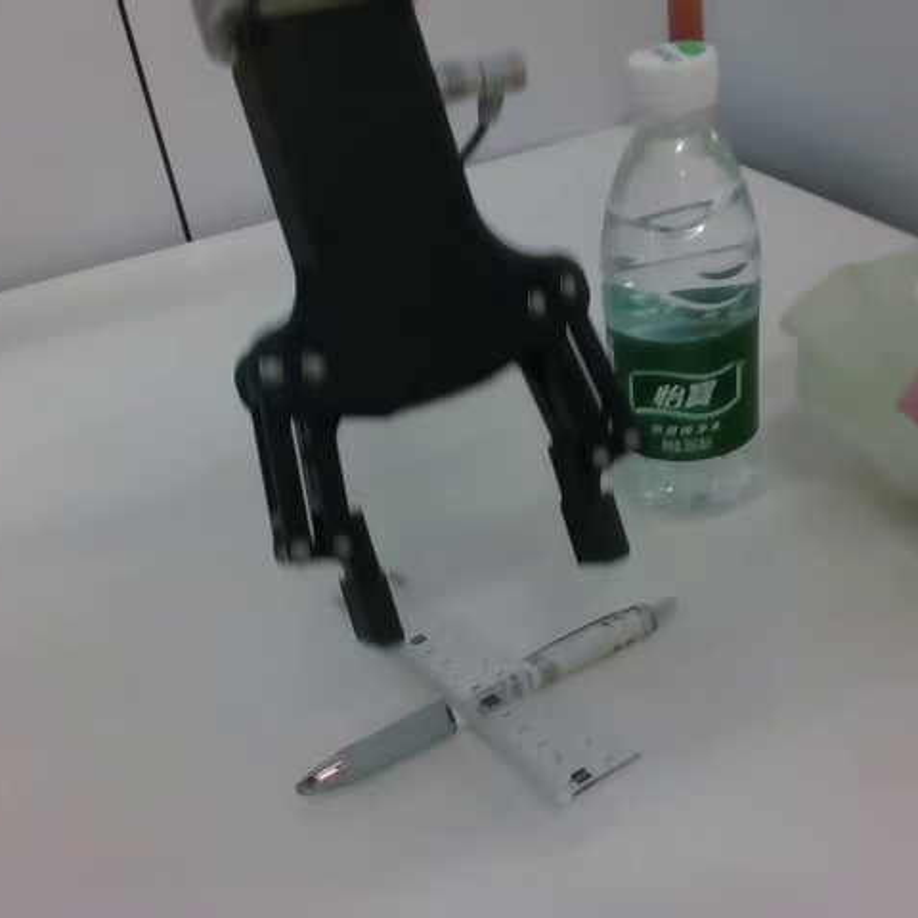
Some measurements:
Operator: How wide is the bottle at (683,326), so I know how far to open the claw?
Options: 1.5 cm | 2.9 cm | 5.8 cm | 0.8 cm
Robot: 5.8 cm
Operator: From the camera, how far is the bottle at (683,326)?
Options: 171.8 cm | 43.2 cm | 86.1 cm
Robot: 43.2 cm
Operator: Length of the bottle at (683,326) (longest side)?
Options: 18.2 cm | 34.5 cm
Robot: 18.2 cm
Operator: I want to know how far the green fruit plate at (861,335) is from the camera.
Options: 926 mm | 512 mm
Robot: 512 mm
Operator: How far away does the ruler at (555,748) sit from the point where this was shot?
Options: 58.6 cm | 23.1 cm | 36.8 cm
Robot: 36.8 cm
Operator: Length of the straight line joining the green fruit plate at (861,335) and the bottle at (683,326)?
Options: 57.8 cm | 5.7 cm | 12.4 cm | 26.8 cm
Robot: 12.4 cm
